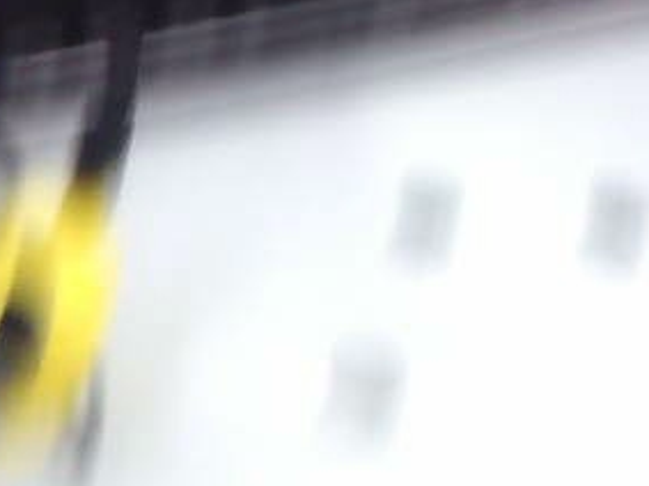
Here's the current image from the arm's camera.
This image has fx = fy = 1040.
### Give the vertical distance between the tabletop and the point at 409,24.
It's 19 mm up.

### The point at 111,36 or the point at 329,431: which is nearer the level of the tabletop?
It's the point at 329,431.

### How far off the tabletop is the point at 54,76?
Its height is 18 mm.

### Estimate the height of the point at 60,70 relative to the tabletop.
It's 19 mm up.

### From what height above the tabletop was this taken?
It's 188 mm up.

